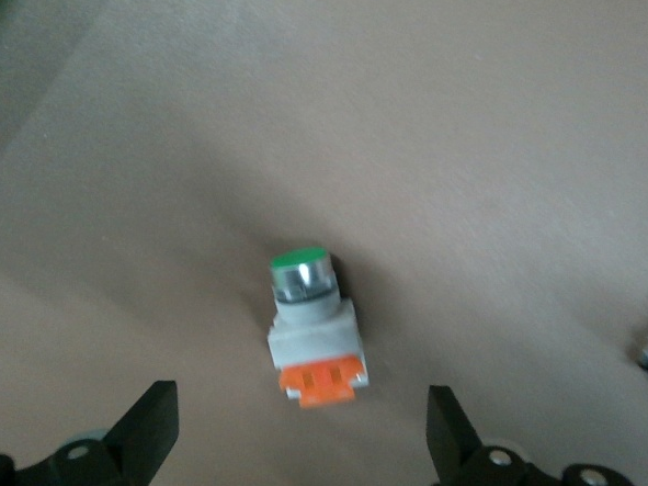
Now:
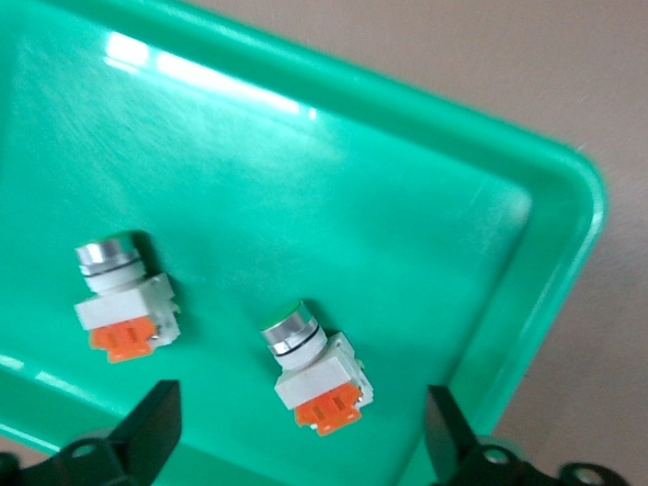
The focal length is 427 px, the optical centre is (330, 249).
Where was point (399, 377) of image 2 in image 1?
out of view
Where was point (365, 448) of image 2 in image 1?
out of view
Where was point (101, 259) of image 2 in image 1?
out of view
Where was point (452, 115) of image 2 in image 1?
out of view
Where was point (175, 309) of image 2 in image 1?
out of view
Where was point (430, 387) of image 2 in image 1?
on the gripper
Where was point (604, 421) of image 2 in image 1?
[128, 67]
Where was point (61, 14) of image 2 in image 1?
out of view
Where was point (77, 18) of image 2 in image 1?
out of view
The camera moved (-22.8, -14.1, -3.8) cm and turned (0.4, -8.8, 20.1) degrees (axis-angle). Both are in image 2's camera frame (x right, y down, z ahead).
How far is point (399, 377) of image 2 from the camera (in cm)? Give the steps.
In image 1: out of view, so can't triangulate
Depth by eye ≈ 23.5 cm
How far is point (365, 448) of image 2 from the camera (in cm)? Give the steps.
In image 1: out of view, so can't triangulate
Depth by eye ≈ 24.8 cm
